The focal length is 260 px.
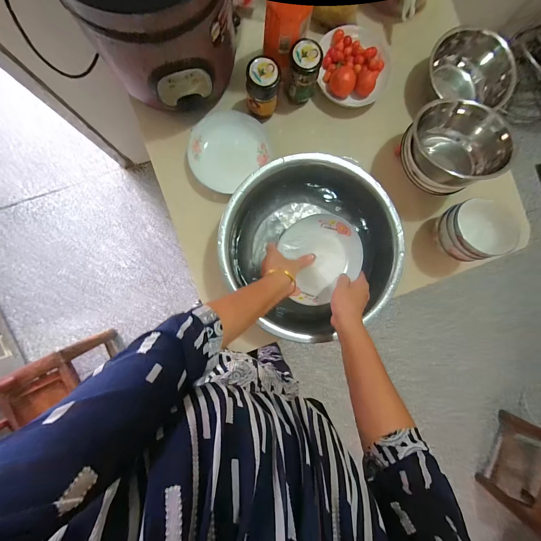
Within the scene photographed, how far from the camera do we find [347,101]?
57.8cm

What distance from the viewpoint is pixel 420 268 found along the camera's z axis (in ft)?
2.006

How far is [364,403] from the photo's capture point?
34.6 centimetres

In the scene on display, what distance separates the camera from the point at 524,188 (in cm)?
121.1

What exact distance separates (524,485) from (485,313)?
0.723 metres

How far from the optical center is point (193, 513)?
15.5 centimetres

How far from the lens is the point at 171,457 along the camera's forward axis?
7.03 inches

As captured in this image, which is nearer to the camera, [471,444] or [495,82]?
[495,82]

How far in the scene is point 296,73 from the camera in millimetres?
498

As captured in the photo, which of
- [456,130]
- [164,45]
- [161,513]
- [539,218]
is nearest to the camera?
[161,513]

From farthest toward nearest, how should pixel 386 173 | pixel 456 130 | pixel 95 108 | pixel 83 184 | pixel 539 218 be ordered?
pixel 539 218, pixel 83 184, pixel 95 108, pixel 386 173, pixel 456 130

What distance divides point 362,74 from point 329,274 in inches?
17.02

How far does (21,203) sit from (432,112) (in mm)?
1425

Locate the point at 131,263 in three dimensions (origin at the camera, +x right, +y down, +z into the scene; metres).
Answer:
(-0.590, -0.029, 1.095)

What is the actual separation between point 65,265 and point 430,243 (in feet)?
4.264

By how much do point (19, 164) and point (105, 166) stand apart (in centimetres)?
32.1

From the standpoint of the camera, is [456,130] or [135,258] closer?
[456,130]

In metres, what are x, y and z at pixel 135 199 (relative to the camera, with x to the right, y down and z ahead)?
(-0.575, -0.300, 1.095)

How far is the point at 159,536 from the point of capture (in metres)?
0.134

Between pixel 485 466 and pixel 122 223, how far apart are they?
1.896 m

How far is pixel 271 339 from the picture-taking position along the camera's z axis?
58.9cm

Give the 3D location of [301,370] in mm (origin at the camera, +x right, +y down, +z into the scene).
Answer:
(139, 444, 1142)

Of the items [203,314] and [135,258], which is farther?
[135,258]
